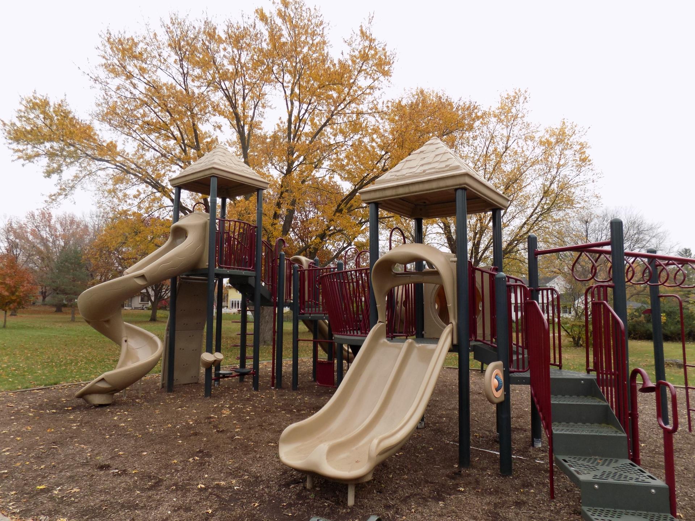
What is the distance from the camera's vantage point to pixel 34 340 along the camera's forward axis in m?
17.7

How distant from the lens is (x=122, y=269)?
31.8 m

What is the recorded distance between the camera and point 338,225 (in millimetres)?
15250

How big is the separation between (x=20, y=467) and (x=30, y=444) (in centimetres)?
89

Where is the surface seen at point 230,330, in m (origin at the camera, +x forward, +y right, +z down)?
(25.53, -6.94, 4.17)

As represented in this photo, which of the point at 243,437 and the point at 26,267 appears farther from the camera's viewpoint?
the point at 26,267

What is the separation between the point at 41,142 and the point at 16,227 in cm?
3336

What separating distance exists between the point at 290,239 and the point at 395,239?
5.43m

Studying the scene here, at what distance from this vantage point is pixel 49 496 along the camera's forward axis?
4023mm

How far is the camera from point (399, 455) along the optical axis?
5273 mm

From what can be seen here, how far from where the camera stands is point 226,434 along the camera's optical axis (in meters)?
5.99

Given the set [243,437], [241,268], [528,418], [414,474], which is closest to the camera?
[414,474]

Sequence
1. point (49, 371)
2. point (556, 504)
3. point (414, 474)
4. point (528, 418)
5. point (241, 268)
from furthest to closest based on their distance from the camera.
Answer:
point (49, 371), point (241, 268), point (528, 418), point (414, 474), point (556, 504)

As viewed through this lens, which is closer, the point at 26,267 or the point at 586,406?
the point at 586,406

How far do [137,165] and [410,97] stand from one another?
1127 cm

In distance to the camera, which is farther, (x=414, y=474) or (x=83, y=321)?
(x=83, y=321)

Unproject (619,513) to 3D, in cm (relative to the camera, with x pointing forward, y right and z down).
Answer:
(334, 211, 196)

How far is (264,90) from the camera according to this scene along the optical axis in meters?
16.7

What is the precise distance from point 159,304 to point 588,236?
45.4m

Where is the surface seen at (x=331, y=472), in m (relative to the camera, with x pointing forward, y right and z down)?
(3.76, -0.14, 1.85)

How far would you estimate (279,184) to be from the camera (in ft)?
51.1

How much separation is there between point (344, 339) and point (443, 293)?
207 cm

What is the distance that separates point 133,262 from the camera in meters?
24.9
